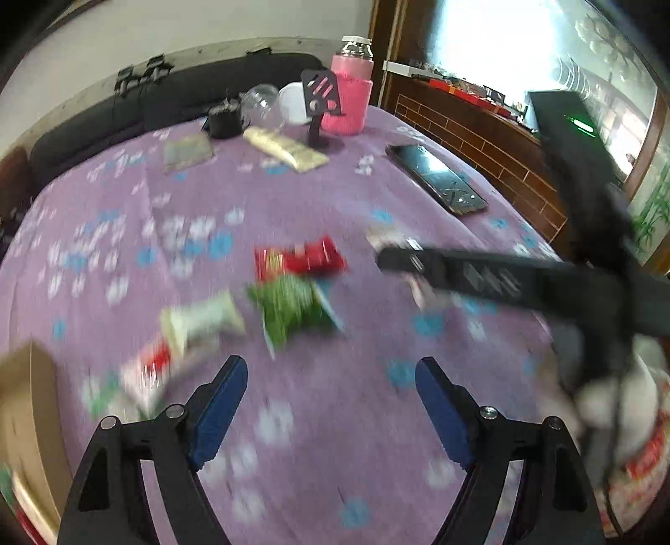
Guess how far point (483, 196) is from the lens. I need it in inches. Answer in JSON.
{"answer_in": 12.4}
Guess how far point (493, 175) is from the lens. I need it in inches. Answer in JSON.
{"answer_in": 29.5}
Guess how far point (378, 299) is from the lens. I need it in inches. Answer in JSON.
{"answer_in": 7.9}
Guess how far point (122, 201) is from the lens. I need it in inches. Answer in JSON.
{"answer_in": 9.8}
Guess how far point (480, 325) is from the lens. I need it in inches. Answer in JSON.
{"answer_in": 7.7}
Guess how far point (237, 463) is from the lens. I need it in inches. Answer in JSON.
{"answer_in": 4.7}
